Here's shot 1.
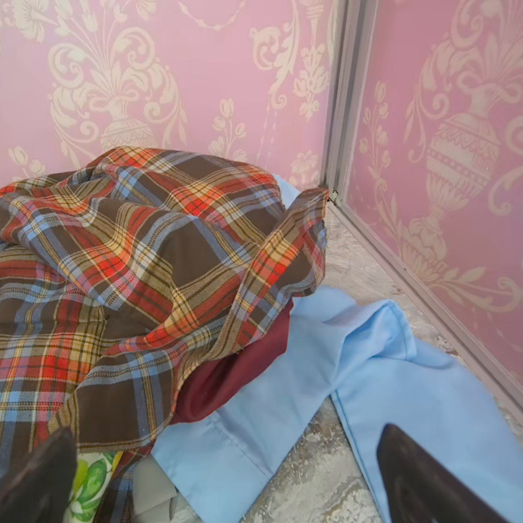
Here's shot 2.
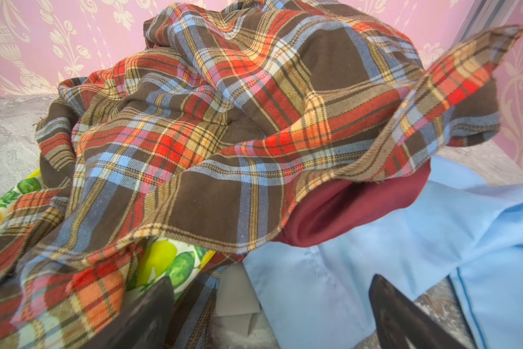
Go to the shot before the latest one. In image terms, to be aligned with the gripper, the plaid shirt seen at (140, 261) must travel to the right.
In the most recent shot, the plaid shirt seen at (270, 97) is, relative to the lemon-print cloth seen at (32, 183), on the right.
